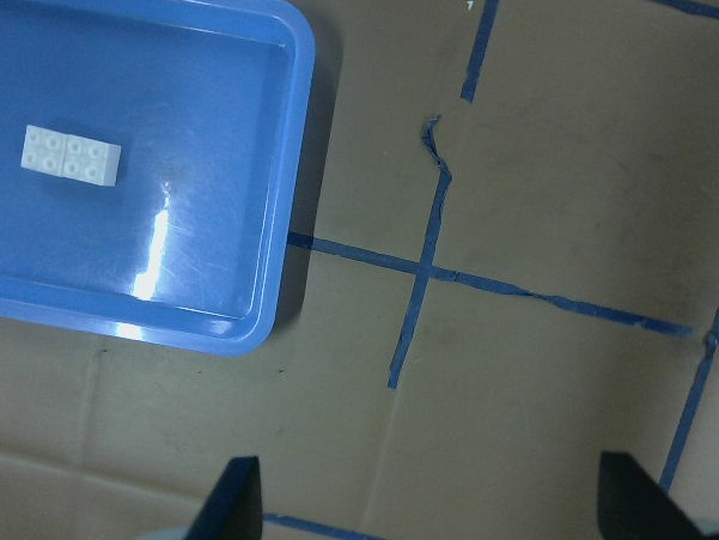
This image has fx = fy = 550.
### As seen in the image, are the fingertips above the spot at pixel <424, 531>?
Yes.

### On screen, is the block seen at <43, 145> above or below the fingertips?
The block seen at <43, 145> appears above the fingertips in the image.

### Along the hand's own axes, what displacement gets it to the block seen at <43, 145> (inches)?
Approximately 11 inches to the left, 5 inches up and 11 inches forward.

